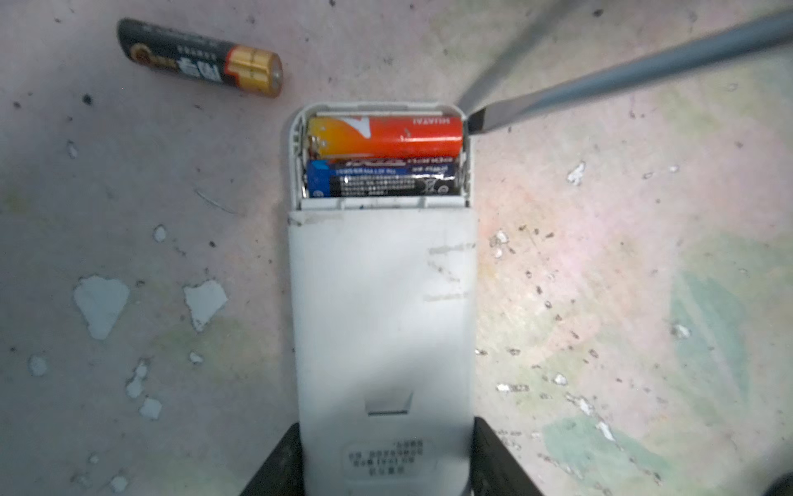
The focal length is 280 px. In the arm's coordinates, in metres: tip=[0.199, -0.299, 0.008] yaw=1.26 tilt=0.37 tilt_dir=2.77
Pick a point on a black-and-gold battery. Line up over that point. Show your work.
Black-and-gold battery: pixel (207, 59)
Going straight down, the gripper lands at: (382, 424)
Error right in the image ≈ -0.048 m
Error up in the image ≈ 0.107 m
Image right, in the arm's axes = (cos(yaw), sin(yaw)) = (cos(1.26), sin(1.26)) = (0.306, 0.952)
Image up, in the arm's axes = (-sin(yaw), cos(yaw)) = (-0.952, 0.306)
Move = error right * image right + error up * image up = -0.048 * (0.306, 0.952) + 0.107 * (-0.952, 0.306) = (-0.117, -0.013) m
New position = tip + move = (0.199, -0.299) + (-0.117, -0.013) = (0.082, -0.312) m
Length of the move = sqrt((-0.117)^2 + (-0.013)^2) = 0.118 m
Lined up to begin with (within 0.02 m)? 0.118 >= 0.02, so no
